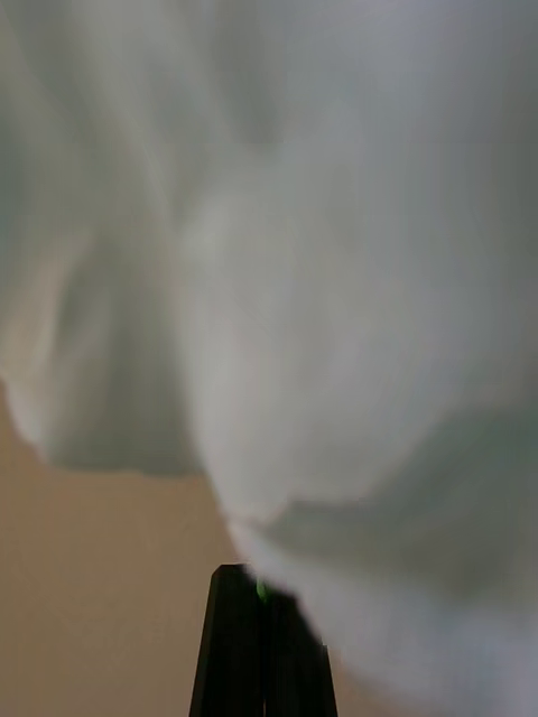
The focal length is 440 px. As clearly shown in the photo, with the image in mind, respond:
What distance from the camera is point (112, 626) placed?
0.212m

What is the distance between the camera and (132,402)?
0.183 meters

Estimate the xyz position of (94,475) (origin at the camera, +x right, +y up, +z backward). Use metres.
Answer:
(-0.085, -0.058, -0.215)

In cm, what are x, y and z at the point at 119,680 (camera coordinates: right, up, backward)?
(-7.1, -15.6, -21.0)

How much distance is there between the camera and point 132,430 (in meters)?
0.182

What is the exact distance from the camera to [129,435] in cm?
18.3

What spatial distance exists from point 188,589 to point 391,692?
0.100 m

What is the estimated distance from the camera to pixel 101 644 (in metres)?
0.212

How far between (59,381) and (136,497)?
6.9cm

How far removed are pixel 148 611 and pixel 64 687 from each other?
2.33 inches

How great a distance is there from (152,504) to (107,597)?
2.04 inches

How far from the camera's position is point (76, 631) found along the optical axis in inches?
8.44

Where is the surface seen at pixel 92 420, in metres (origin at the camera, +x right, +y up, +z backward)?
(-0.073, -0.026, -0.184)

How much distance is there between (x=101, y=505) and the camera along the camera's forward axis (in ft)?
0.709

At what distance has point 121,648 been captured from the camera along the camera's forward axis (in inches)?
8.29

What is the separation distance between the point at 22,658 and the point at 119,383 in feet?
0.514

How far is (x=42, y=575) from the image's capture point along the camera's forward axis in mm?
219

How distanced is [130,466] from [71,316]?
0.233 feet
